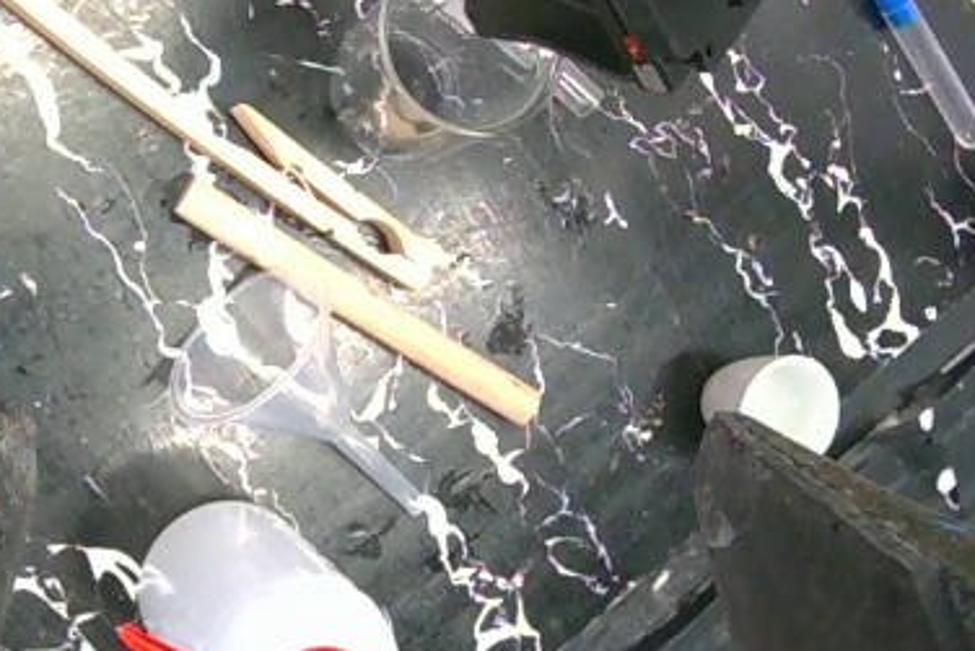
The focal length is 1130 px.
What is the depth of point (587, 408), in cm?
43.8
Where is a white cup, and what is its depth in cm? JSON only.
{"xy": [776, 387], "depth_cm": 42.5}
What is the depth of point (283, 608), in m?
0.29
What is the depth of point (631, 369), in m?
0.44
